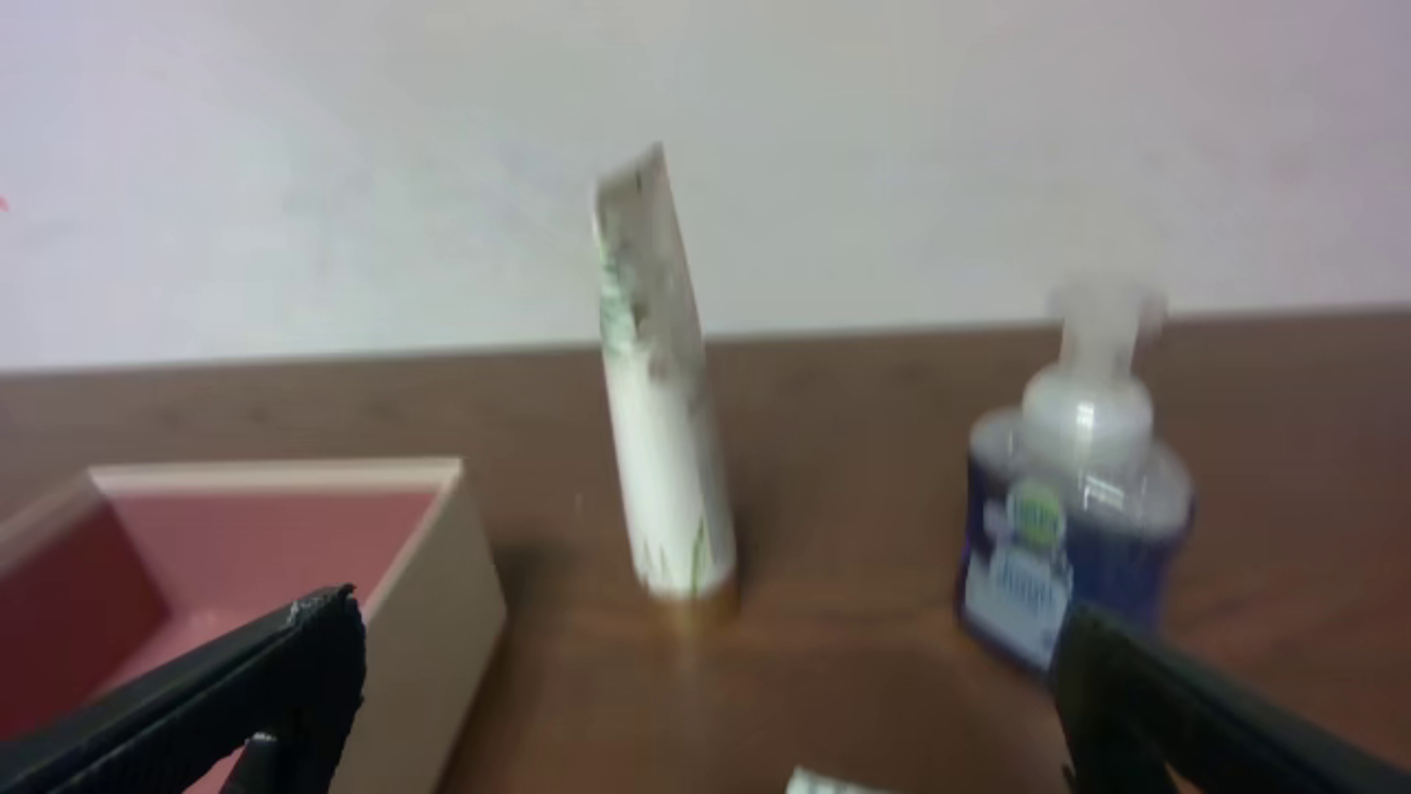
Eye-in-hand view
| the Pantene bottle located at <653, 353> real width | 3.9 cm. |
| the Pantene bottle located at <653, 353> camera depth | 26.1 cm. |
